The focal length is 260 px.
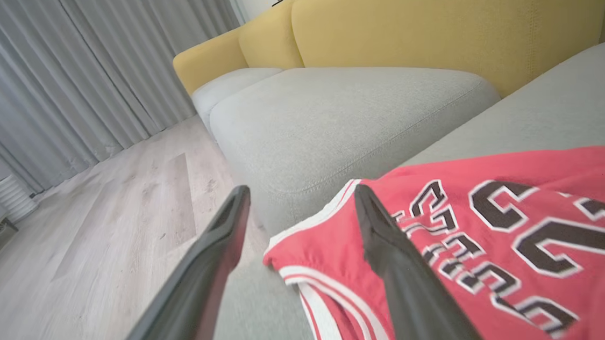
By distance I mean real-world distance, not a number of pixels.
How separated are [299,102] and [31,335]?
1.291m

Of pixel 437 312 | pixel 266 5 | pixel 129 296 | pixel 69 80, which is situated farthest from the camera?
pixel 69 80

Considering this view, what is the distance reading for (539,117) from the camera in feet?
1.027

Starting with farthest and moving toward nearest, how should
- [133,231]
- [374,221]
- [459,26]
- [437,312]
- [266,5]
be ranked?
[266,5] > [133,231] > [459,26] > [374,221] > [437,312]

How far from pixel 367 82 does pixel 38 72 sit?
3.433m

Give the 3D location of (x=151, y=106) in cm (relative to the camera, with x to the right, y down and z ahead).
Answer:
(-175.9, -74.7, 304.1)

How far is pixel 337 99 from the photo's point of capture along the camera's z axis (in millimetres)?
659

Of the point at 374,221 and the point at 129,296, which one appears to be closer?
the point at 374,221

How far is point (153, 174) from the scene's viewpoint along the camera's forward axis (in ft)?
6.288

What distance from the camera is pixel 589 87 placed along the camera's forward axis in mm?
329

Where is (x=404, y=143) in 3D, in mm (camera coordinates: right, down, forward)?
(192, -49, 493)

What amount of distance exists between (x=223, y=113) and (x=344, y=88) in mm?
576

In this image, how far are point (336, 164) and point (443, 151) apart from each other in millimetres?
179

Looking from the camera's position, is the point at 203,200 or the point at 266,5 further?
the point at 266,5

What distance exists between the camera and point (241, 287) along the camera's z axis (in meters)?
0.272

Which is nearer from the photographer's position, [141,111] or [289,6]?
[289,6]

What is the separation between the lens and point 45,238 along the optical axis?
163.5cm

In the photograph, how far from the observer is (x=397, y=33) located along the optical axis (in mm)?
790

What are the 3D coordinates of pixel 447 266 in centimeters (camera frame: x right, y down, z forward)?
(10.3, 6.9, 18.4)

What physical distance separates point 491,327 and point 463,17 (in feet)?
2.285

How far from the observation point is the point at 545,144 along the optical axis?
0.268 meters

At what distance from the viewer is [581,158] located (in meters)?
0.203

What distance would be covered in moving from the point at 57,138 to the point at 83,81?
0.683 meters
